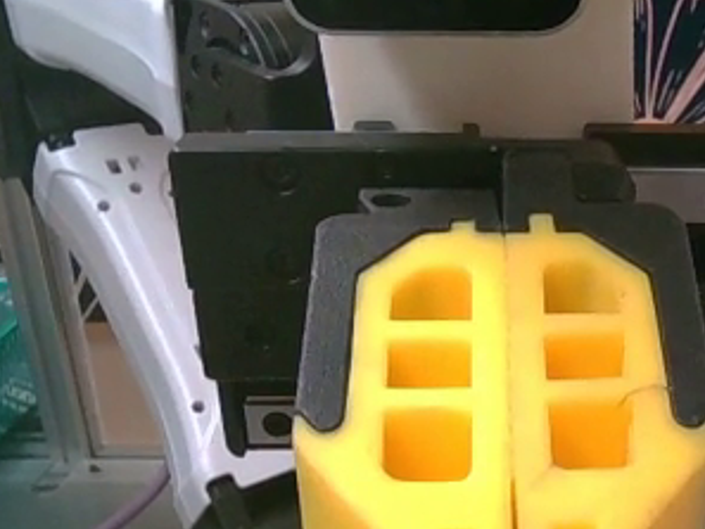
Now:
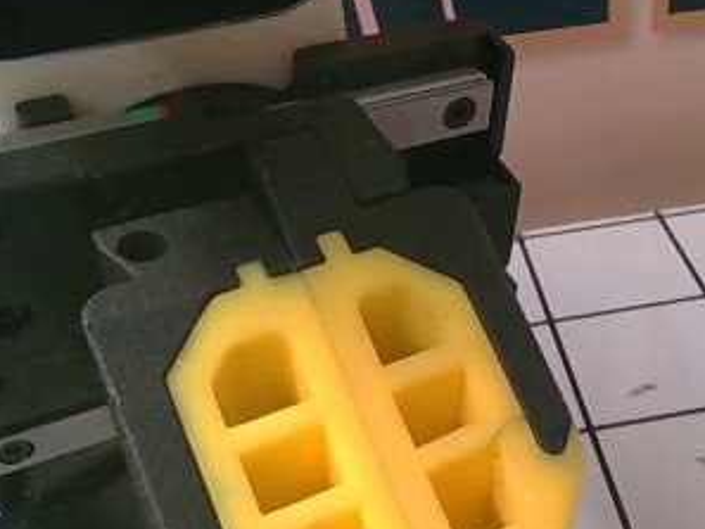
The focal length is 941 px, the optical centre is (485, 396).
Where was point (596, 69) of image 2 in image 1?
out of view
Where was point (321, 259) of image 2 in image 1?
moved
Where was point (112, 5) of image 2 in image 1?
moved
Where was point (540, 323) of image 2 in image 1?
out of view
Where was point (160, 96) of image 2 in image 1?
moved
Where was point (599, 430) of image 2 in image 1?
out of view
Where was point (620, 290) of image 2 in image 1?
out of view
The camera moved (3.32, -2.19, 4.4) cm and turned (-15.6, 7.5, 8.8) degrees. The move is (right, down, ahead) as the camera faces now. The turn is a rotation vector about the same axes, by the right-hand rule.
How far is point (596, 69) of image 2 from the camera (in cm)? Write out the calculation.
Match in image 1: out of view, so can't triangulate
Estimated depth ≈ 66.9 cm
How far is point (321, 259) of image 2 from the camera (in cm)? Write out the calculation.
Match in image 1: it moved, so can't triangulate
Estimated depth ≈ 11.7 cm
